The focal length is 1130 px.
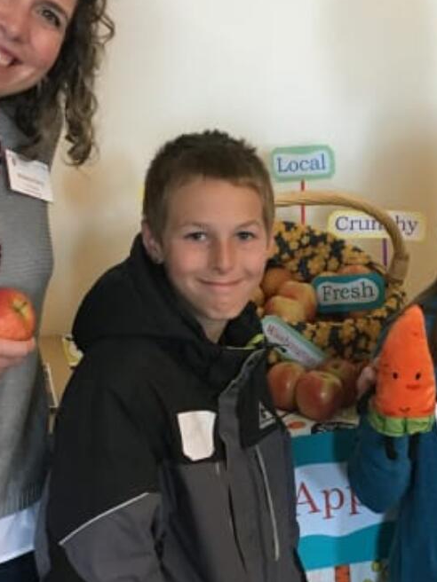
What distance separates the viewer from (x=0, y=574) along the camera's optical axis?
4.14ft

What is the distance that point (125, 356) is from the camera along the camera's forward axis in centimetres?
122

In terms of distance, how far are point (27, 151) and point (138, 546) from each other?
0.46 m

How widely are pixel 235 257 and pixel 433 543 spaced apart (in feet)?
1.61

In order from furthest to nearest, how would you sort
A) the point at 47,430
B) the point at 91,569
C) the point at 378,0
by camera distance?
the point at 378,0 → the point at 47,430 → the point at 91,569

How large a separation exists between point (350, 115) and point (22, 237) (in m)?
1.01

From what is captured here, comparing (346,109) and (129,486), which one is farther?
(346,109)

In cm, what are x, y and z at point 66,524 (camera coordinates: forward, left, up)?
(117, 16, -24)

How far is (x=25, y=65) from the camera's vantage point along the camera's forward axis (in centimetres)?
123

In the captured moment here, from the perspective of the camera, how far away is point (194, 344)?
1.24m

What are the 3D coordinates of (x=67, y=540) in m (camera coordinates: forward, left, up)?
(1.16, 0.16, -0.26)

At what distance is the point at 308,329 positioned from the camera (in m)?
1.71

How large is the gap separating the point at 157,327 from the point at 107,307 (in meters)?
0.06

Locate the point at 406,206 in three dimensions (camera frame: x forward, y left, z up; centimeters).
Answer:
(221, -36, 16)

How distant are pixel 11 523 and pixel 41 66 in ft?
1.60

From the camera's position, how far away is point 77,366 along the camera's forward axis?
49.3 inches

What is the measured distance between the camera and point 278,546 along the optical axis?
1328 mm

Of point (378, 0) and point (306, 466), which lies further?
point (378, 0)

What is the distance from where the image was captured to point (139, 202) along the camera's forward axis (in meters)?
2.07

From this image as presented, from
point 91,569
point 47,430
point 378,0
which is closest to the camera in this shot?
point 91,569

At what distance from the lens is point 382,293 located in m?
1.76

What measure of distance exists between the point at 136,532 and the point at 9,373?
23 cm
